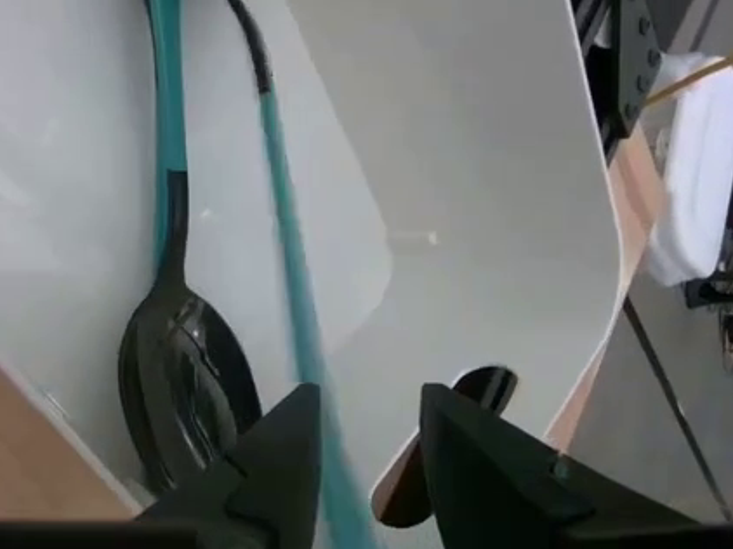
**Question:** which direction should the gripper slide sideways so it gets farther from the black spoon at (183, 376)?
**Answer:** right

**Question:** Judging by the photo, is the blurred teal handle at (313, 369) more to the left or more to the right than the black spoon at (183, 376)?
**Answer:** right

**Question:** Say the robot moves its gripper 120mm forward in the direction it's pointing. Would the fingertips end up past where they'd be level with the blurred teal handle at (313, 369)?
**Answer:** yes

